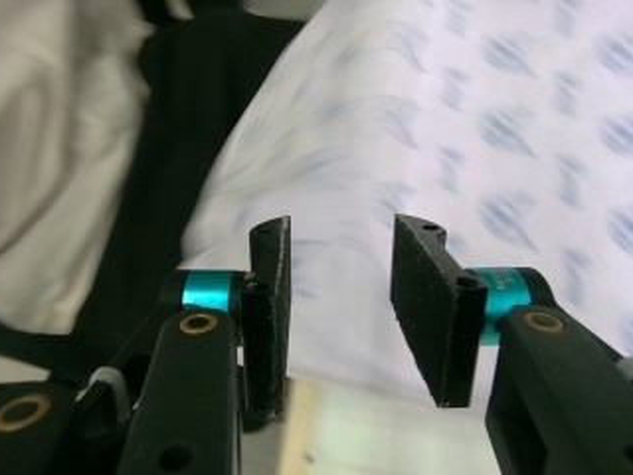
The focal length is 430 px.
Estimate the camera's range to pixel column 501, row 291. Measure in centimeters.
8.2 cm
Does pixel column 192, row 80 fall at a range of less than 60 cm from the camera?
Yes
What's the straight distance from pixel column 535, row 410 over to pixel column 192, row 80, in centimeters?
36.9 cm
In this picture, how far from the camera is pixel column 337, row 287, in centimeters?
21.2 cm
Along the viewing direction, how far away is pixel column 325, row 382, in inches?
7.8 in
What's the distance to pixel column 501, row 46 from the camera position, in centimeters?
24.7 cm
